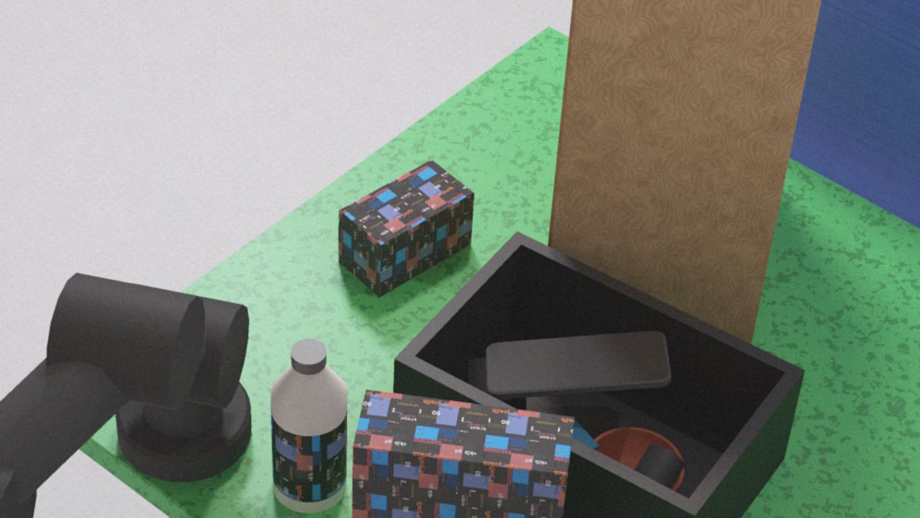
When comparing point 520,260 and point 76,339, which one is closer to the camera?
point 76,339

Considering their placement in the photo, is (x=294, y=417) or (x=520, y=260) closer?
(x=294, y=417)

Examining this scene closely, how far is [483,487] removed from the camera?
1.679 m

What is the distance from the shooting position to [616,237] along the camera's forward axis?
1.972 meters

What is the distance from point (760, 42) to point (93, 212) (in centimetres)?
161.8

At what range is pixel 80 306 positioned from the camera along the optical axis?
1.655 metres

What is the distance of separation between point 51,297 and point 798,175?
1.269 meters

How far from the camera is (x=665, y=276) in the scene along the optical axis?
2000 mm

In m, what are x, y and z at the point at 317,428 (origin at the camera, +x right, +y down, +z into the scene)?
(-0.121, 0.143, 1.800)

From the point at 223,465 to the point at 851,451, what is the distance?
0.575m

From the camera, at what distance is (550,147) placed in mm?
2243

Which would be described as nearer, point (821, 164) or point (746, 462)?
point (746, 462)

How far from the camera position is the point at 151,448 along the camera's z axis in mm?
1877

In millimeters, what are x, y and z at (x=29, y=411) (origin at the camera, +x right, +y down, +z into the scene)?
(-333, 118, 1646)

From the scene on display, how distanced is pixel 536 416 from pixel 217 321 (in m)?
0.303

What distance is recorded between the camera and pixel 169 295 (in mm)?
1673

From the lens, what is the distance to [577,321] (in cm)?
198.1
